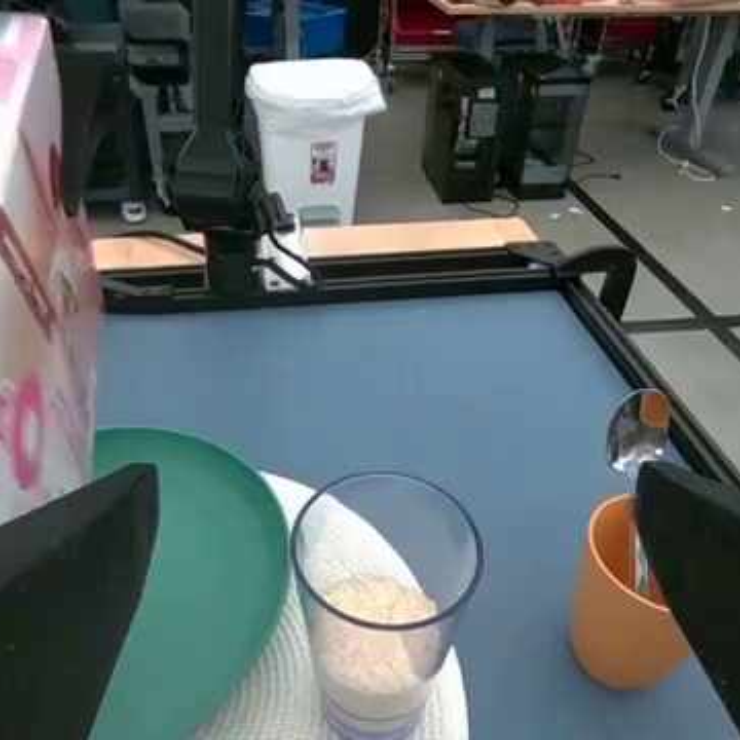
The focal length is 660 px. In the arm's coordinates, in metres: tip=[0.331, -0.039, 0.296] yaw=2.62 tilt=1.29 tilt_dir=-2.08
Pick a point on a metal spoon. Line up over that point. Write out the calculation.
Metal spoon: pixel (636, 436)
Spot straight below the gripper: below the picture
Error right in the picture ≈ 0.153 m
Error up in the picture ≈ 0.187 m
Picture right, in the arm's axes = (cos(yaw), sin(yaw)) = (cos(2.62), sin(2.62)) = (-0.867, 0.498)
Picture up, in the arm's axes = (-sin(yaw), cos(yaw)) = (-0.498, -0.867)
Move = error right · picture right + error up · picture up = 0.153 · (-0.867, 0.498) + 0.187 · (-0.498, -0.867) = (-0.226, -0.086) m
Target = tip + move = (0.331, -0.039) + (-0.226, -0.086) = (0.105, -0.125) m
Length of the move = √((-0.226)² + (-0.086)²) = 0.242 m
Lined up before moving (within 0.02 m)? 0.242 ≥ 0.02, so no
